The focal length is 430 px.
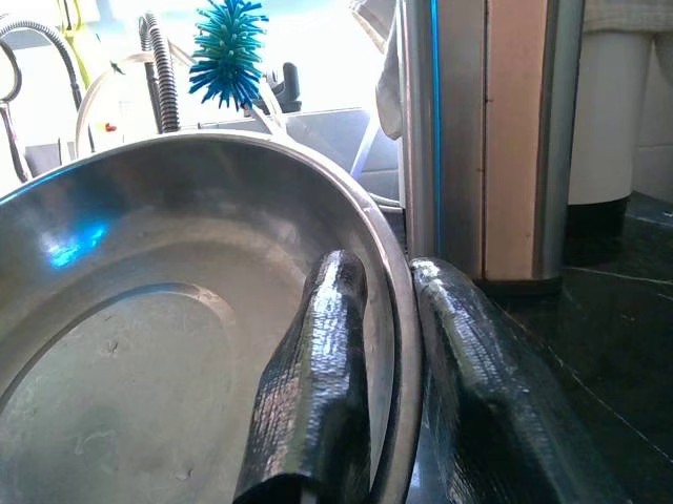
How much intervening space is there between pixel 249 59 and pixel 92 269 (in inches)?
8.78

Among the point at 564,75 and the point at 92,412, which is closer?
the point at 92,412

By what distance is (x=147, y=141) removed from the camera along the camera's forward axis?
0.17 m

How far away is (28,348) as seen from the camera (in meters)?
0.17

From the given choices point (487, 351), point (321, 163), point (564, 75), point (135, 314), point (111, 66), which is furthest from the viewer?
point (111, 66)

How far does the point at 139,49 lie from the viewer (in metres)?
0.47

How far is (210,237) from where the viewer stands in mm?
174

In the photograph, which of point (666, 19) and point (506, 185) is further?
point (666, 19)

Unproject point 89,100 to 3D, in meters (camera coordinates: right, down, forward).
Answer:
(-0.283, -0.169, 0.482)

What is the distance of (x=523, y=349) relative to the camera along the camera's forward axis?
0.07 m

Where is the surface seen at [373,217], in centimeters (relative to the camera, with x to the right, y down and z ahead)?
(1.0, -0.8, 11.3)

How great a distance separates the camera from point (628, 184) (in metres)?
0.38

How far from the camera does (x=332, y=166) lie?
134mm

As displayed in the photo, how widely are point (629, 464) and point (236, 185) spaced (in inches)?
7.27

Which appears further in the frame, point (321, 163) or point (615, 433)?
point (615, 433)

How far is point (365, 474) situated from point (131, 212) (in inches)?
6.28

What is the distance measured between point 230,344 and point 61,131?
568 millimetres

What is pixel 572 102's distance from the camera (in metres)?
0.25

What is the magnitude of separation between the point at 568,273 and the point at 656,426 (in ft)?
0.50

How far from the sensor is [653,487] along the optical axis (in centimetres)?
14.9

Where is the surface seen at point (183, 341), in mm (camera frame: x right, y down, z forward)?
(-54, 34, 148)

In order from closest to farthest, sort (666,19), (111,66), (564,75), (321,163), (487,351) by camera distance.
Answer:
(487,351), (321,163), (564,75), (666,19), (111,66)

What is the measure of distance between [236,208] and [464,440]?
130 millimetres
